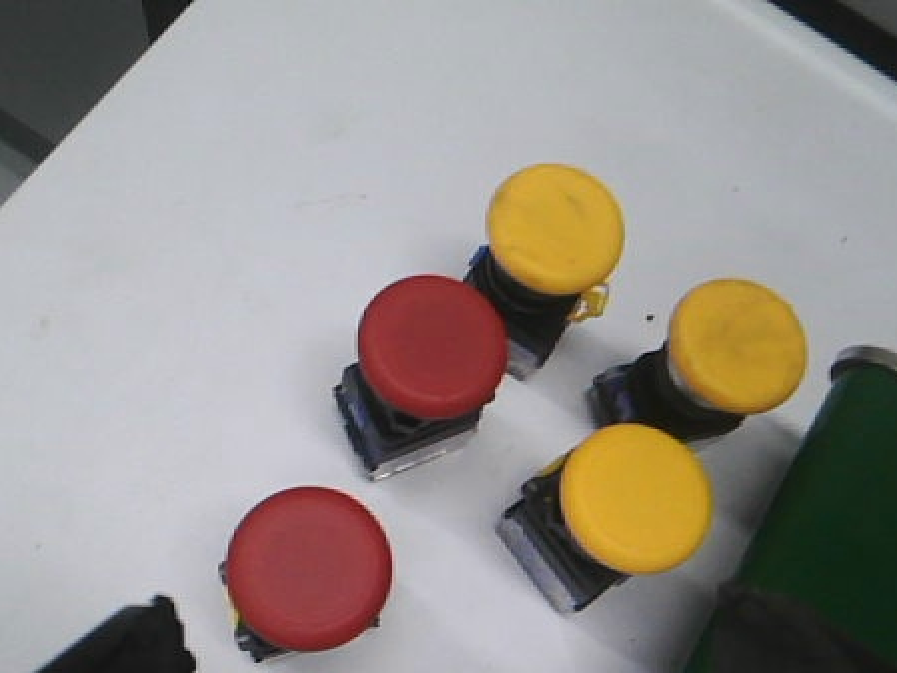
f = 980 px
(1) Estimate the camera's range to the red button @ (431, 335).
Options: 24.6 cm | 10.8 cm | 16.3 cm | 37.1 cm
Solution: 24.6 cm
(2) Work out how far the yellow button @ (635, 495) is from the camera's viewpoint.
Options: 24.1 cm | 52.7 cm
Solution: 24.1 cm
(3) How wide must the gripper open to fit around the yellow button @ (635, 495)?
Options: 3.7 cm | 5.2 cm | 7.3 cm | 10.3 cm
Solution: 3.7 cm
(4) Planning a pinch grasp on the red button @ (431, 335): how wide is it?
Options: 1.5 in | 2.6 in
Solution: 1.5 in
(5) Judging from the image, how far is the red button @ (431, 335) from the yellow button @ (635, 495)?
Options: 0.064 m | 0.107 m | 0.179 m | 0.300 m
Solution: 0.064 m
